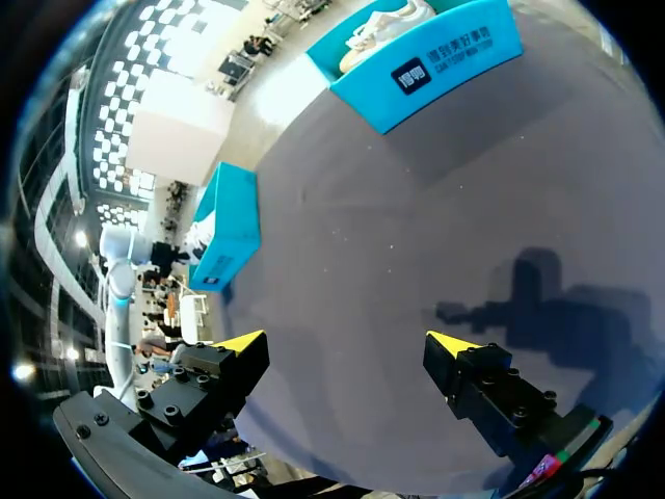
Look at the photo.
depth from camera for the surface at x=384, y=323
30.6 cm
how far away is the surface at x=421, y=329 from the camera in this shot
27.0 cm
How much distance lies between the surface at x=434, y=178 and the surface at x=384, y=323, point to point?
22.3 cm
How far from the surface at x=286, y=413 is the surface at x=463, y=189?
59.7 cm
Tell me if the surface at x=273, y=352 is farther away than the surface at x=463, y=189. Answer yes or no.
yes
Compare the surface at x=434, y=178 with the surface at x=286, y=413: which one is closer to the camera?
the surface at x=434, y=178
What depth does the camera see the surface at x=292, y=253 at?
46.6 cm
